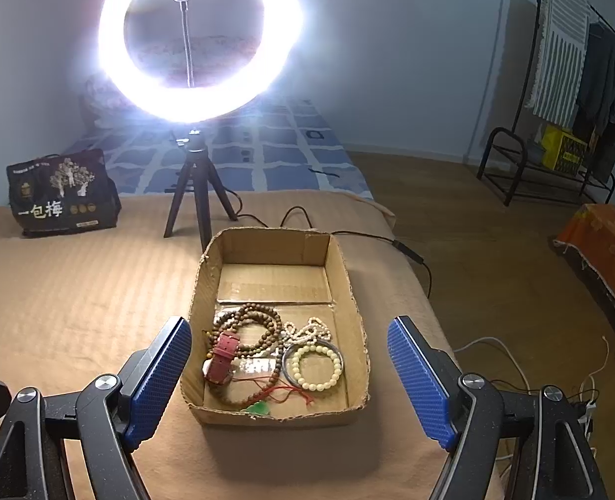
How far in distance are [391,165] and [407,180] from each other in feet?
0.612

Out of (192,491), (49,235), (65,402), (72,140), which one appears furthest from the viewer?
(72,140)

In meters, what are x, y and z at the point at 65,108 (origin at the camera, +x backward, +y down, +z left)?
(-0.767, -0.516, 0.883)

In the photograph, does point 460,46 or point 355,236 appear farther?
point 460,46

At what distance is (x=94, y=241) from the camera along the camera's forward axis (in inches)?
17.94

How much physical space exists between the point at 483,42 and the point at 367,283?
1879 mm

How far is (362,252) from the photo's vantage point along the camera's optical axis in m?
0.512

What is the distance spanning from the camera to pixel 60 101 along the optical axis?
0.727 meters

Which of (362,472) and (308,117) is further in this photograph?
(308,117)

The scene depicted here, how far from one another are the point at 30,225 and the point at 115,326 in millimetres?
336

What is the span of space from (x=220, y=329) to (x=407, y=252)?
0.353 meters

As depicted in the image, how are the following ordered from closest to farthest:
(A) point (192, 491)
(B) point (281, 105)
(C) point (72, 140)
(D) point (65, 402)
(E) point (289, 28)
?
(D) point (65, 402) → (A) point (192, 491) → (E) point (289, 28) → (C) point (72, 140) → (B) point (281, 105)

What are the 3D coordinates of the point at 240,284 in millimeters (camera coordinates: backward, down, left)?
(-414, 48, 92)

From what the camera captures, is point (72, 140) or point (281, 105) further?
point (281, 105)

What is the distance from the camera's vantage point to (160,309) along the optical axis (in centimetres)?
37.2

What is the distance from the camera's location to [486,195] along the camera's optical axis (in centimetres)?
152.5

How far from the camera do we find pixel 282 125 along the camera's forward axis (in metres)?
1.059

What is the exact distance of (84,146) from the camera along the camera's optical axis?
0.837 meters

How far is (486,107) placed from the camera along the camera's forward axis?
1.624 m

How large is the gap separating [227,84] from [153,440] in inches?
16.24

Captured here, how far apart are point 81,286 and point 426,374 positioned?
47.9 centimetres

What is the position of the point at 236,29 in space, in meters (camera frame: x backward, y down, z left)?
(-1.110, -1.014, 0.314)

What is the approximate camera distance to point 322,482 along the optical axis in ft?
0.764
